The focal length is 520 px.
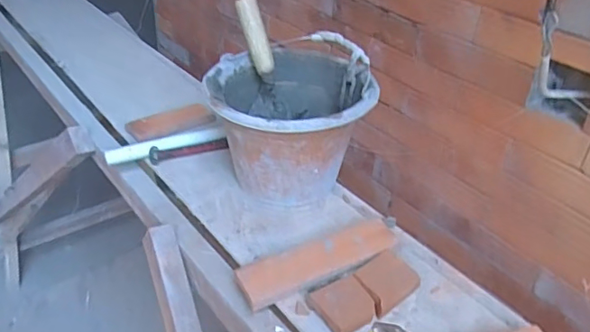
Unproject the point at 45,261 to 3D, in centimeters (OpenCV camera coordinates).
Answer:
(-93.5, 35.7, 195.4)

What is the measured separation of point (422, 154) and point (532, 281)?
0.305 meters

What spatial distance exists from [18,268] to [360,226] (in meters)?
1.588

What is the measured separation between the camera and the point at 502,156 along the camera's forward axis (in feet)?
2.910

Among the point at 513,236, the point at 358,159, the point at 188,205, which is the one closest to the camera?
the point at 188,205

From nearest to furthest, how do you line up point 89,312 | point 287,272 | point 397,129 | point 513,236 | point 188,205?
1. point 287,272
2. point 188,205
3. point 513,236
4. point 397,129
5. point 89,312

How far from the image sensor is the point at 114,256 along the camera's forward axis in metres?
2.011

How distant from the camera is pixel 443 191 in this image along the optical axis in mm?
1027

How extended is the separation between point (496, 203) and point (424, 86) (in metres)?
0.249

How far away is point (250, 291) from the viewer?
631mm

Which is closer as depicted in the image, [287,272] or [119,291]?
[287,272]

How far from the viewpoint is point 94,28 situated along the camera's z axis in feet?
4.443

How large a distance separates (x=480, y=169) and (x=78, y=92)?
2.642 feet

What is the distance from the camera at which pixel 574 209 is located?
2.662ft

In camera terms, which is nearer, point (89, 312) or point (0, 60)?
point (0, 60)

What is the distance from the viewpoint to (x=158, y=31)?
1812 millimetres

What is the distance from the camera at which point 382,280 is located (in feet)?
2.146

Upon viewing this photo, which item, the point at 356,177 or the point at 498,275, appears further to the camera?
the point at 356,177

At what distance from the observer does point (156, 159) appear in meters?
0.845

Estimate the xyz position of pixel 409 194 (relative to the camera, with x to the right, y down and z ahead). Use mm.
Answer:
(243, 60, 1110)

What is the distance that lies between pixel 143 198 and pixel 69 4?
0.940 meters

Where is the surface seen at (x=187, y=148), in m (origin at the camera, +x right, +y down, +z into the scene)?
(-0.180, -0.029, 0.870)

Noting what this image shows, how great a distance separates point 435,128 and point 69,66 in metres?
0.805
